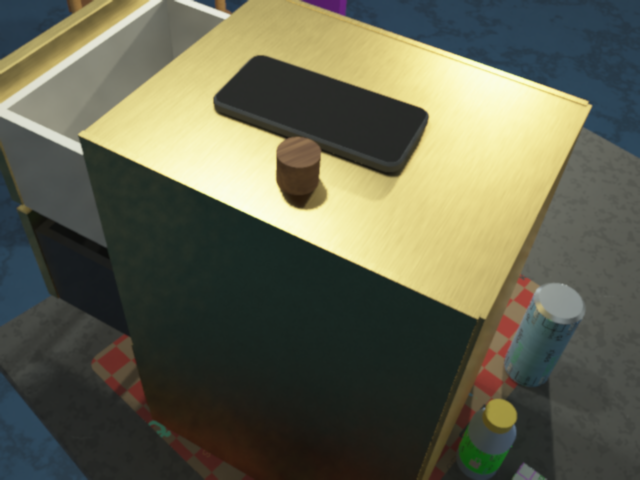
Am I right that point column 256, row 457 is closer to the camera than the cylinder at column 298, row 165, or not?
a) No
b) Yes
a
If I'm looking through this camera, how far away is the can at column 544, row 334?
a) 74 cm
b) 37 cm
a
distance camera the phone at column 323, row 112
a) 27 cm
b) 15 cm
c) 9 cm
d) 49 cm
d
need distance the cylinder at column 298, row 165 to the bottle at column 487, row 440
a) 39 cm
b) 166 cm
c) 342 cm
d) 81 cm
a
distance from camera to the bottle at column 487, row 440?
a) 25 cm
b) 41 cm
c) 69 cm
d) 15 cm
c
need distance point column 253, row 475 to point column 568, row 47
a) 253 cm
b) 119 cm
a
